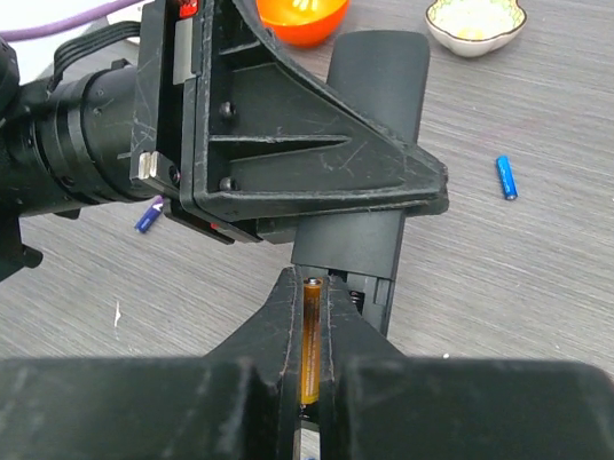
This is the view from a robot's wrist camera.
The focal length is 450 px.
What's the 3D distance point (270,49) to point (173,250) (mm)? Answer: 292 mm
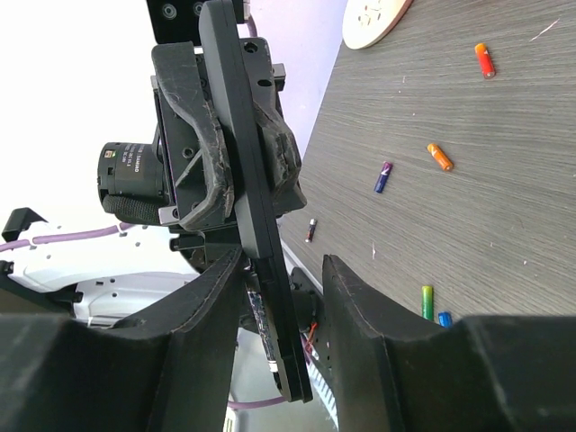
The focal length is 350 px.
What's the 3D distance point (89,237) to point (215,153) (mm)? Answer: 280 mm
